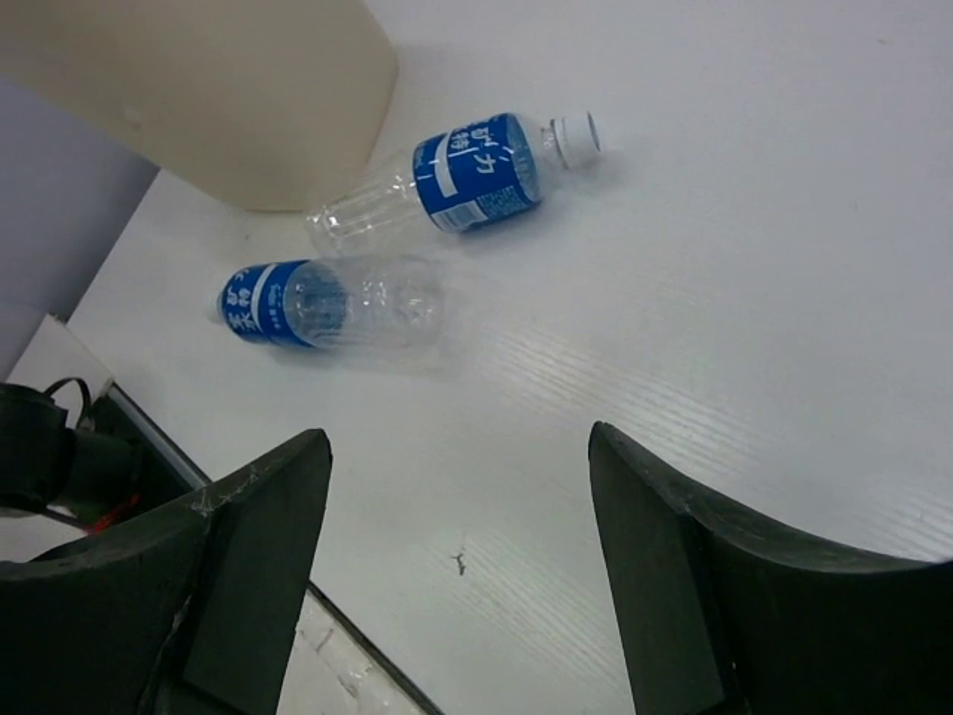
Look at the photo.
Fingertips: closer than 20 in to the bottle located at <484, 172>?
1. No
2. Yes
2.
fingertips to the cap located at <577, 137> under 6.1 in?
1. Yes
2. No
2.
